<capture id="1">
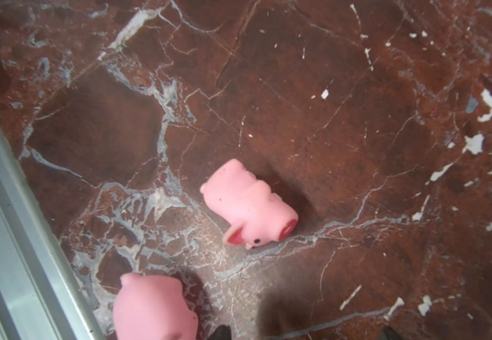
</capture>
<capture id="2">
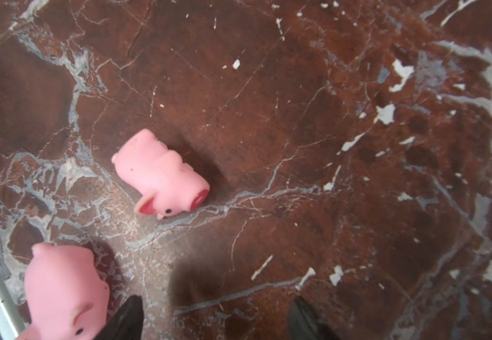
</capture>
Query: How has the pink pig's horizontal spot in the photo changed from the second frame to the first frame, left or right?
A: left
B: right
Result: B
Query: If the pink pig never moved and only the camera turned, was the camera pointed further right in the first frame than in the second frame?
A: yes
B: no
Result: B
